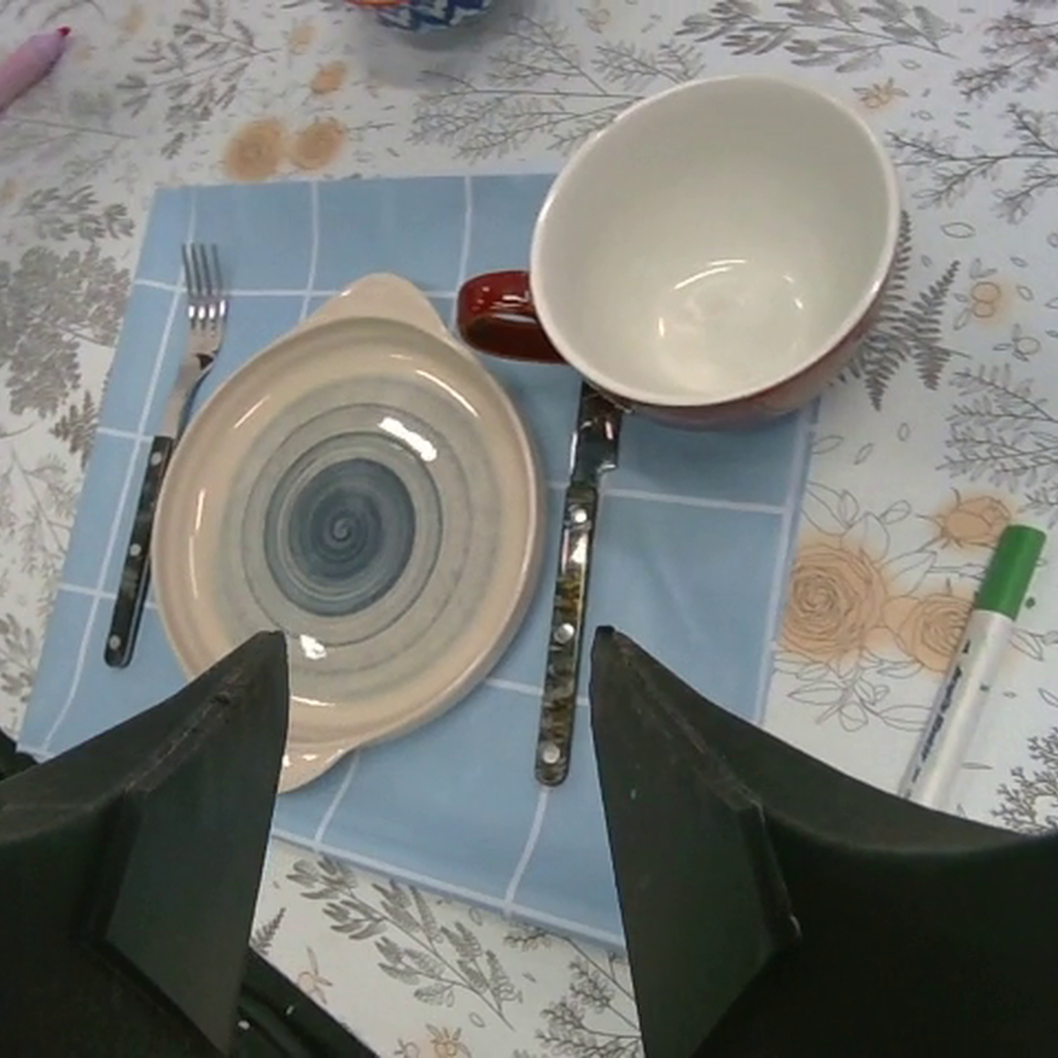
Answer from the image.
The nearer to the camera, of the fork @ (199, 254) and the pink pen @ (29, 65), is the fork.
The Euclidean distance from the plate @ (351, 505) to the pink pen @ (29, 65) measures 40.6 centimeters.
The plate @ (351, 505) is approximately 18.1 centimeters in width.
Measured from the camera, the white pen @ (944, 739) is 27.9 centimeters away.
